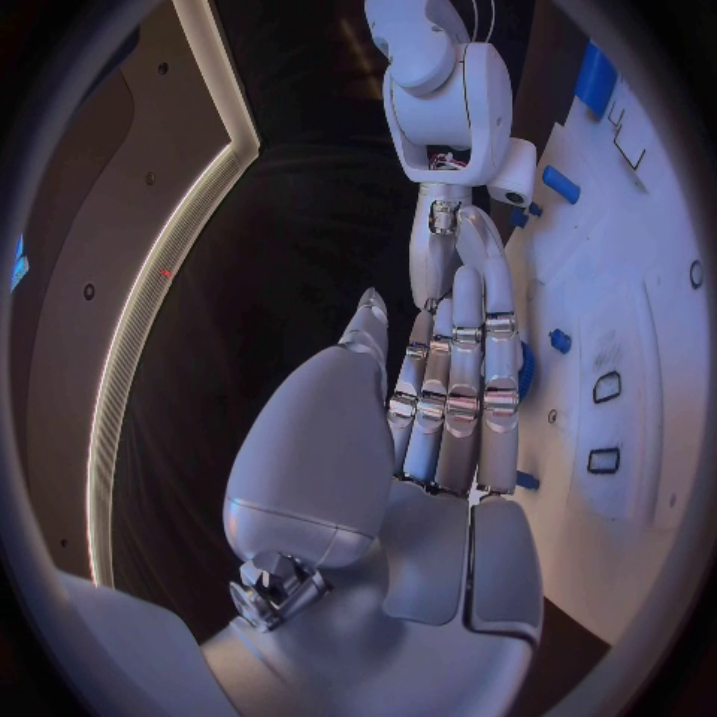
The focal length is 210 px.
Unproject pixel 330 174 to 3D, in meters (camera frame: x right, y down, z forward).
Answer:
(-0.170, -0.790, 0.901)

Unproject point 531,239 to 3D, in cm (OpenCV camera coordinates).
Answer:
(24.8, -14.1, 21.6)

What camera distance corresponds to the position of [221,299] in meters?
0.81

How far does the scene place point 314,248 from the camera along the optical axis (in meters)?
0.79

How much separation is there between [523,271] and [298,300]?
70.0cm

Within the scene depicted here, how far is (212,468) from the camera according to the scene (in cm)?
62.1

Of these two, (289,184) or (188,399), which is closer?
(188,399)

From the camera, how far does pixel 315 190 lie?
0.88 metres

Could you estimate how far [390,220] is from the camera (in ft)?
2.50

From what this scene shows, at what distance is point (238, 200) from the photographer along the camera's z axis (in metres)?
1.01

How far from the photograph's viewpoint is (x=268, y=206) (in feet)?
3.03

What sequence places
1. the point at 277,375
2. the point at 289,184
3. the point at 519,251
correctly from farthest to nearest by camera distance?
1. the point at 289,184
2. the point at 277,375
3. the point at 519,251

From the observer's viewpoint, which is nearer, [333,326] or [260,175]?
[333,326]

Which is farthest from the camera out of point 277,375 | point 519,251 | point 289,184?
point 289,184

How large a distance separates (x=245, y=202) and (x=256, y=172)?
11.21 inches

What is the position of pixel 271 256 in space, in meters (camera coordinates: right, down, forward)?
(-0.414, -0.374, 0.818)

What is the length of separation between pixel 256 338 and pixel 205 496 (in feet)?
1.86

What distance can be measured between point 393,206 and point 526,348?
0.79 m

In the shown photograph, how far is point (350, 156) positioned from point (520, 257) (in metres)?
1.08

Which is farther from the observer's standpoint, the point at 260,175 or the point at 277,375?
the point at 260,175

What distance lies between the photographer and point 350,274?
72.7 cm

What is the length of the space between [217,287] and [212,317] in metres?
0.14

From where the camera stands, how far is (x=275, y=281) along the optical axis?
77.5 centimetres
